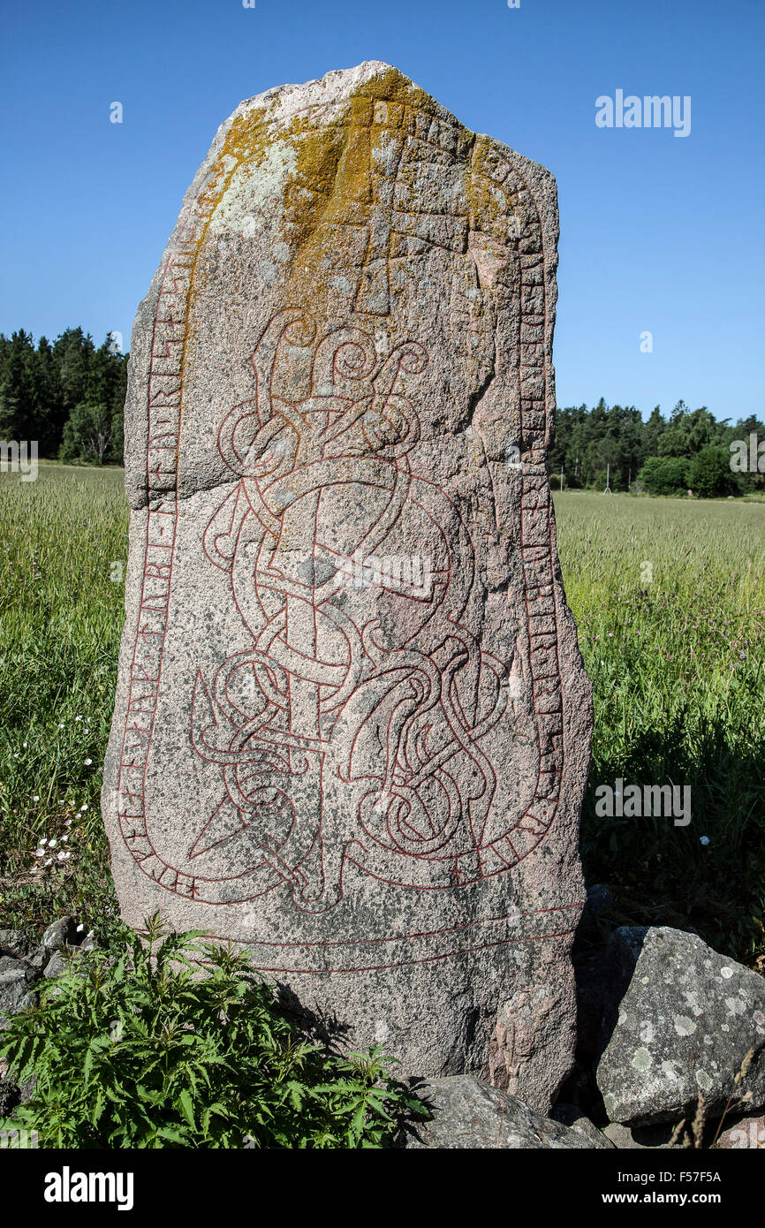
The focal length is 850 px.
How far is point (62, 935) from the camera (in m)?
2.836
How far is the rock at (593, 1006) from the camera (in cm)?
268.9
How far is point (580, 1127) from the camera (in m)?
2.459
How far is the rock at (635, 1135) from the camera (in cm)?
242.0
